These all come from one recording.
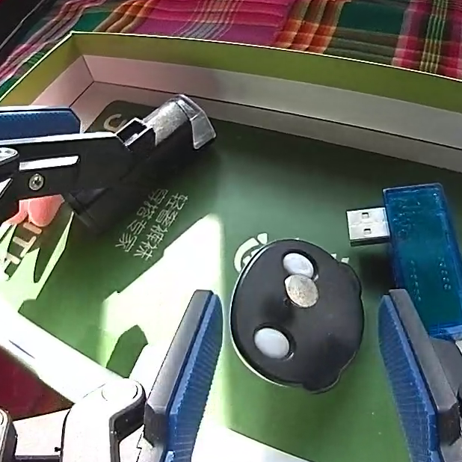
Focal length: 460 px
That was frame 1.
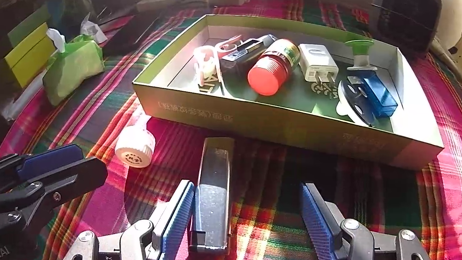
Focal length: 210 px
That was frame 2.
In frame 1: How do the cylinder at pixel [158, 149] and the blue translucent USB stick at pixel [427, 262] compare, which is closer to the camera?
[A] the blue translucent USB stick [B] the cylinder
[A]

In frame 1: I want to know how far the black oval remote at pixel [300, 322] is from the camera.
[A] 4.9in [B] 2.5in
[A]

